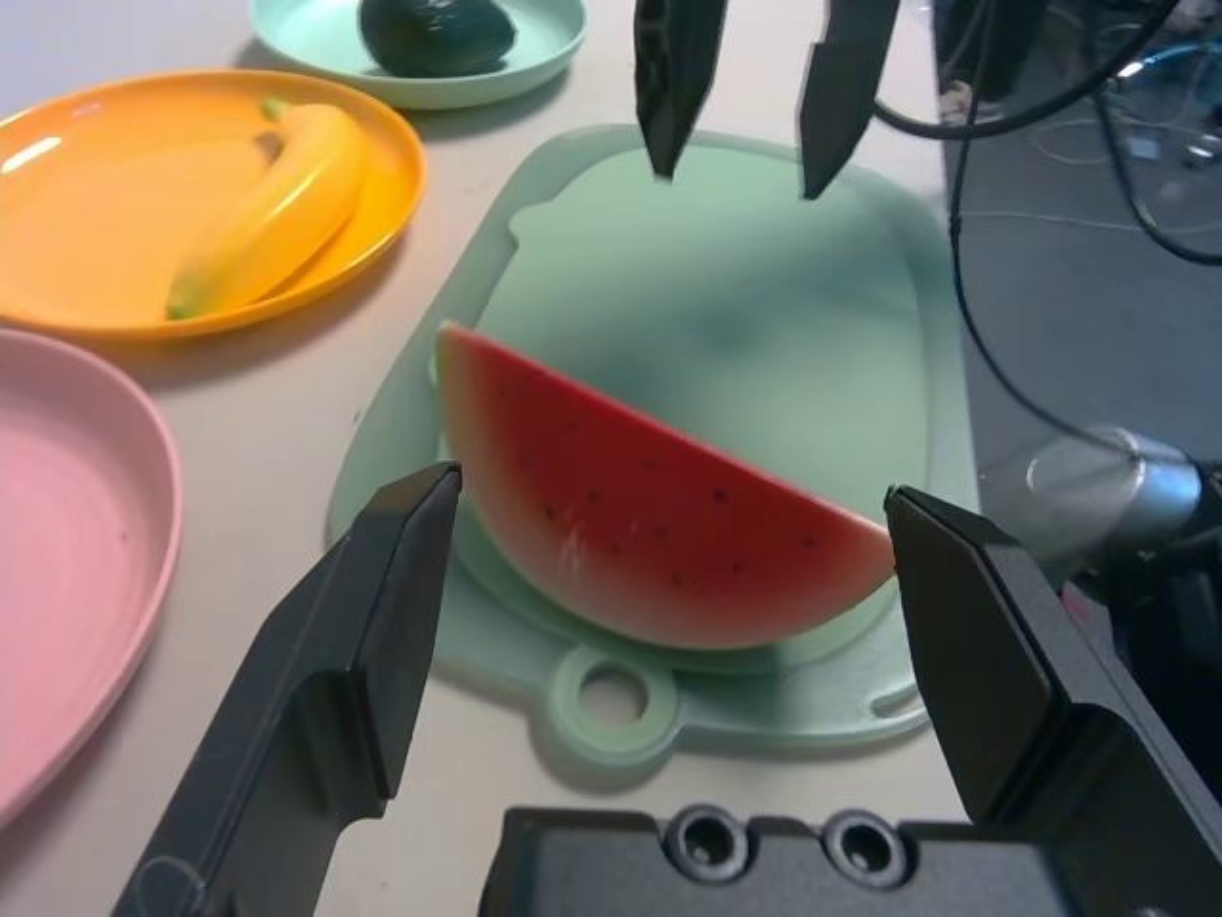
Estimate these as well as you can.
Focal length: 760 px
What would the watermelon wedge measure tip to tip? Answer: ~113 millimetres
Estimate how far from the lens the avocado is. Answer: ~422 millimetres
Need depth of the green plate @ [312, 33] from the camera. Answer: ~458 millimetres
